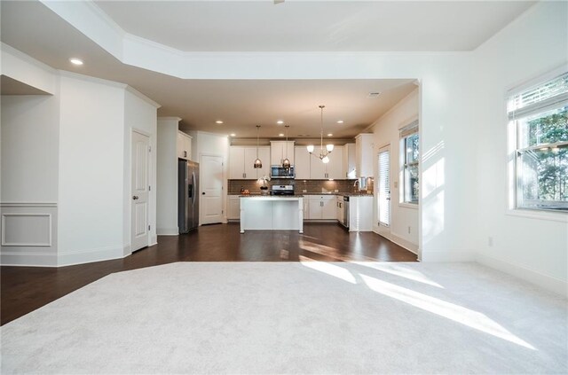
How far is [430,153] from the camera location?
4117mm

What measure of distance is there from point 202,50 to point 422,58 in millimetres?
3285

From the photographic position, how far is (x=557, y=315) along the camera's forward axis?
234 cm

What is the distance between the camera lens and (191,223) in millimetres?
7164

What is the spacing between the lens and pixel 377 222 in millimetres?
6789

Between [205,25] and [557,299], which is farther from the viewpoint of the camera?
[205,25]

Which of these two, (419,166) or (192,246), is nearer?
(419,166)

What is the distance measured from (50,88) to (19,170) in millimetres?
1266

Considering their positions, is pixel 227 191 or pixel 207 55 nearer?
pixel 207 55

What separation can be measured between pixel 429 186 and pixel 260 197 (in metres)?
3.80

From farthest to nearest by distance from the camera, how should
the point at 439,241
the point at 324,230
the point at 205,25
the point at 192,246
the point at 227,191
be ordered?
the point at 227,191, the point at 324,230, the point at 192,246, the point at 439,241, the point at 205,25

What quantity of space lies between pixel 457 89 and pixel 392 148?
1836mm

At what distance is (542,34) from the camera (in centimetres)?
295

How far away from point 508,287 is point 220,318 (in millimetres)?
3020

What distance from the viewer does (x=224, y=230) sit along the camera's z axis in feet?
23.6

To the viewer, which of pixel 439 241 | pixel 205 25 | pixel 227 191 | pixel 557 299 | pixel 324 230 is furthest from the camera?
pixel 227 191

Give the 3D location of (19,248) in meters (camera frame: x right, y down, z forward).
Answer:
(-3.83, 0.89, 4.01)

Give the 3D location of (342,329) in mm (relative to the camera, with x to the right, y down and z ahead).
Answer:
(446, 1089, 2127)

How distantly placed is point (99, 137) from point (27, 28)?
1.67 metres

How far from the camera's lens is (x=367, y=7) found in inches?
122

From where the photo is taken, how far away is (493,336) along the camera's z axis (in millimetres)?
2012

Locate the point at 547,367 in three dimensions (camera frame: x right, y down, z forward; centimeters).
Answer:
(158, 108, 166)

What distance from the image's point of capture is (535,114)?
3.11 m
